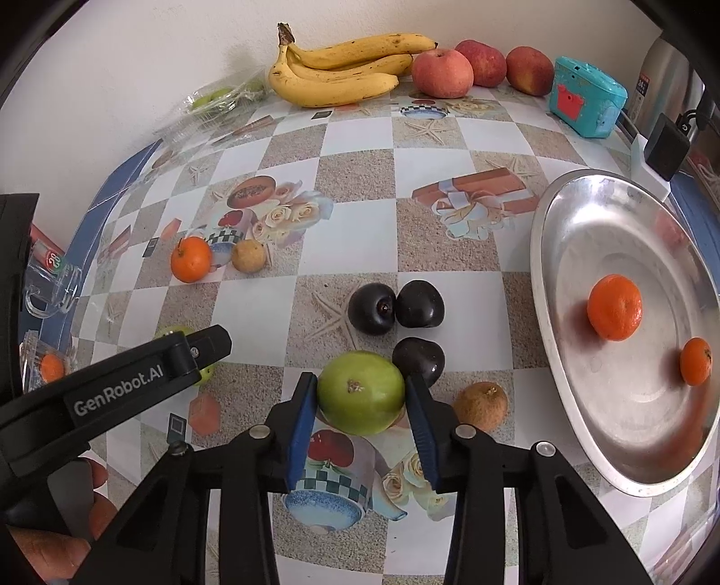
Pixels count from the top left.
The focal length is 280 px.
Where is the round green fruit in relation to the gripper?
The green fruit is between the gripper's two fingers.
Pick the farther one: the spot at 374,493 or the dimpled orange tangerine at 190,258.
dimpled orange tangerine at 190,258
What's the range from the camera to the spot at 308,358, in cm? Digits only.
15.8
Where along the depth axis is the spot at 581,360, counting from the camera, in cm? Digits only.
12.3
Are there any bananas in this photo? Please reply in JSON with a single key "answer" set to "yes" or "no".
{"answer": "yes"}
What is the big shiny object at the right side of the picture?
An oval metal tray
